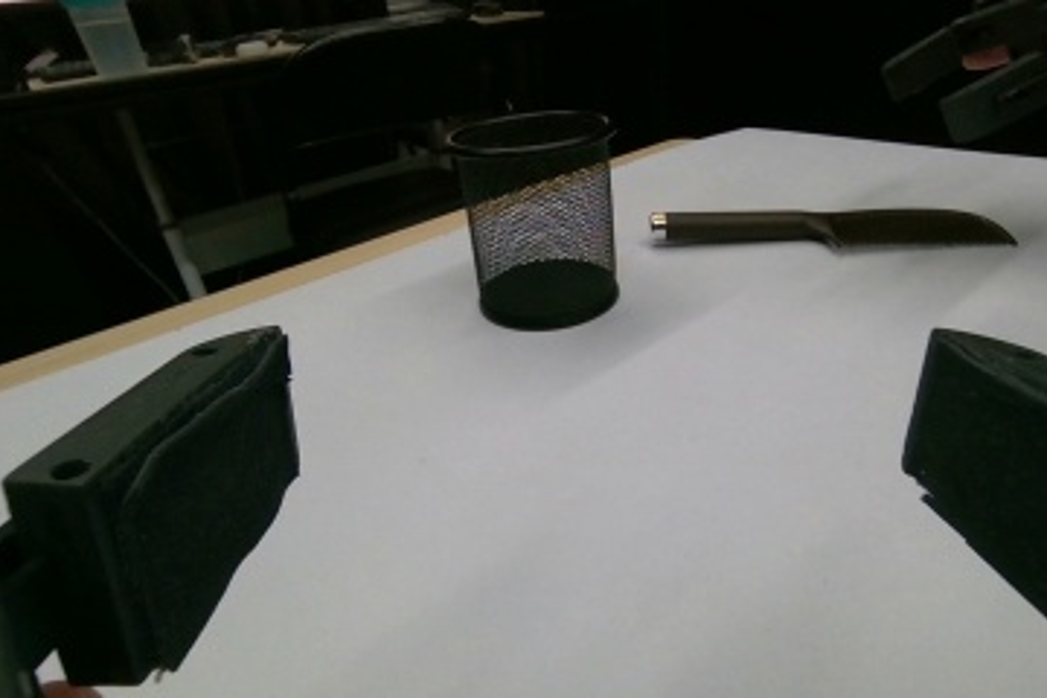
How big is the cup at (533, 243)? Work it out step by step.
Actual size ~ 12.2 cm
Opposite edges: (529, 115), (537, 327)
Size in the image = sqrt((537 - 529)**2 + (327 - 115)**2) = 212 px
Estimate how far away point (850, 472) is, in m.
0.236
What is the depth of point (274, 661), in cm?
18.8
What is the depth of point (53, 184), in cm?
144.1
